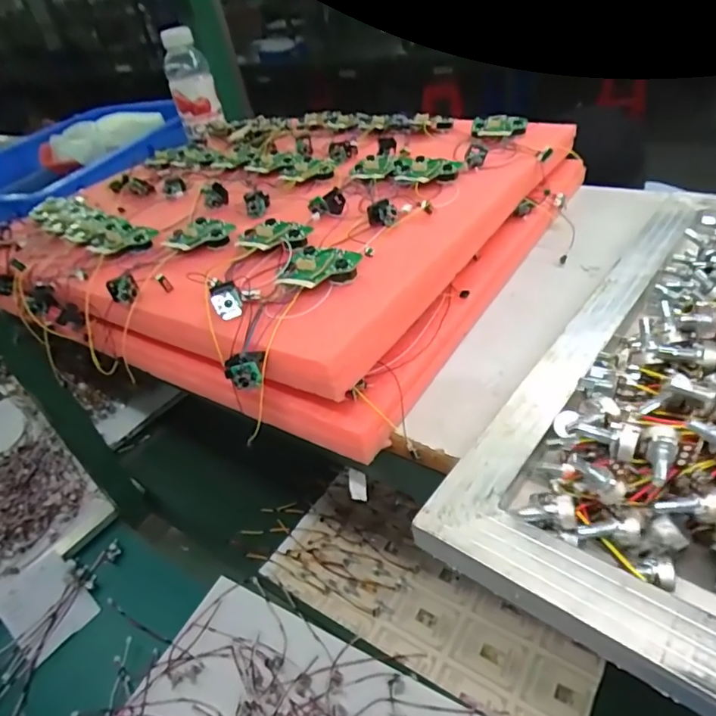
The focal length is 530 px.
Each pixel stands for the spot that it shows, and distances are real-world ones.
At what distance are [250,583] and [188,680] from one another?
5.65 inches

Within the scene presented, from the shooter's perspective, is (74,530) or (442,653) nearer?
(442,653)

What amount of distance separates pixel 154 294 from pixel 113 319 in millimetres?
41

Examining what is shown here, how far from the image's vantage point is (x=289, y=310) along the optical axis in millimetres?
335

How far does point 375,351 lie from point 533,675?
1.766ft

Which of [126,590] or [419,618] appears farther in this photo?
[126,590]

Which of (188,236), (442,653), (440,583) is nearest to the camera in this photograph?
(188,236)

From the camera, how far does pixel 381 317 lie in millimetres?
332

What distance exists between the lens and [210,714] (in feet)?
2.147

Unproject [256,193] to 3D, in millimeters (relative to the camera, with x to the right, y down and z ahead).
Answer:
(-93, -151, 483)

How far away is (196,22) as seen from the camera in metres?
0.710

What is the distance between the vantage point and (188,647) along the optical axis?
2.382 feet

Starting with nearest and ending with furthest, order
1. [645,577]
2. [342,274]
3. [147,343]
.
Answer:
[645,577] → [342,274] → [147,343]

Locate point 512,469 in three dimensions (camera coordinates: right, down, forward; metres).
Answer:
(0.082, 0.059, 0.279)

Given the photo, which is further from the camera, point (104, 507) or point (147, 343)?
point (104, 507)

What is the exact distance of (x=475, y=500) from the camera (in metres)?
0.268

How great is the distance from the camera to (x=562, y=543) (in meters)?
0.245

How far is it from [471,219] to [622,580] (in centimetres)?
28.0

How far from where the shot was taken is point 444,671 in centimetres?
65.7

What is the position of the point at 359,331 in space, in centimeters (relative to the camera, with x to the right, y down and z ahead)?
(0.1, -1.6, 32.0)

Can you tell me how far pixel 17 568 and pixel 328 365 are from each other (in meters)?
0.839

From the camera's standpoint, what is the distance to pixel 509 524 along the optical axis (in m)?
0.256

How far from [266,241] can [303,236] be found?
0.030 m
